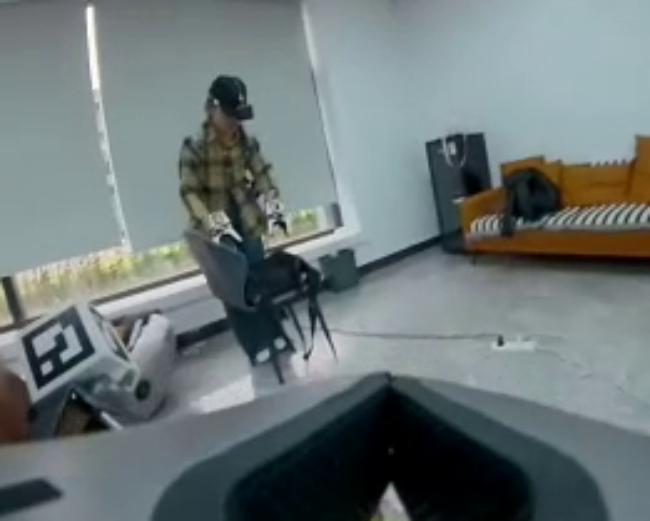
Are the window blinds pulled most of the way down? Yes, most of the way.
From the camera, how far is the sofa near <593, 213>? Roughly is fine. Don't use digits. seven feet
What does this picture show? A room where someone in a plaid shirt, cap and headset stands behind a grey chair near covered windows, with an orange sofa to the right and a dark, open-topped grey object in the foreground.
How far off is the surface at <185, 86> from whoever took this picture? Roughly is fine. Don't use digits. nine feet
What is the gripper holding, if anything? Nothing that can be seen.
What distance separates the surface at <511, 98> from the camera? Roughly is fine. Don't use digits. nine feet
